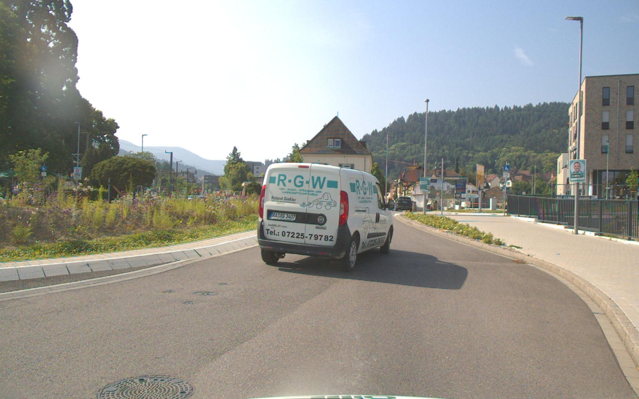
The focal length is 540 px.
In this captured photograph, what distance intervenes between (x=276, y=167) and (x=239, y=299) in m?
2.85

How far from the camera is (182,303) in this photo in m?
7.05

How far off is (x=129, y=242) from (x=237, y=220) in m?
7.72

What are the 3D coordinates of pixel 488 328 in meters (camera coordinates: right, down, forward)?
(1.89, 1.45, 6.18)

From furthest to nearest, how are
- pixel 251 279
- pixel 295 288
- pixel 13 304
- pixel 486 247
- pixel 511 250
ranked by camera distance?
pixel 486 247 → pixel 511 250 → pixel 251 279 → pixel 295 288 → pixel 13 304

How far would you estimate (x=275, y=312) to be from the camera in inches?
260

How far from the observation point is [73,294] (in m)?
7.27

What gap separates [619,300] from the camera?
24.4 ft

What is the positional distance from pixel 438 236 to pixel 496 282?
8.51m

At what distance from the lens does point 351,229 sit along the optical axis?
370 inches

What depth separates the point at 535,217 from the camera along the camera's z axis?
91.1 ft

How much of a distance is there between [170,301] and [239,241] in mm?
5386

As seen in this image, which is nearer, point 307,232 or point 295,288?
point 295,288

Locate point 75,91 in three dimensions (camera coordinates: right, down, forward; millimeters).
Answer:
(-27924, -11202, 60191)

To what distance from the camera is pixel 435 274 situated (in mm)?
9837

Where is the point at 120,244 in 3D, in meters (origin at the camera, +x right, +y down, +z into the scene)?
(-4.69, 1.07, 12.37)

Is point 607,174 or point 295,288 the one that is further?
point 607,174

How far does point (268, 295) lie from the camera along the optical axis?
7.53 meters

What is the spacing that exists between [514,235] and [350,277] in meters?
11.4

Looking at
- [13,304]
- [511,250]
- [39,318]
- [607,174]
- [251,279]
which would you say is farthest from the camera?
[607,174]

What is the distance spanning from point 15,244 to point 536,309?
9.92m

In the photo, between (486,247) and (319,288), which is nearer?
(319,288)

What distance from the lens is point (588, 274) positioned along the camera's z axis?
9675 mm
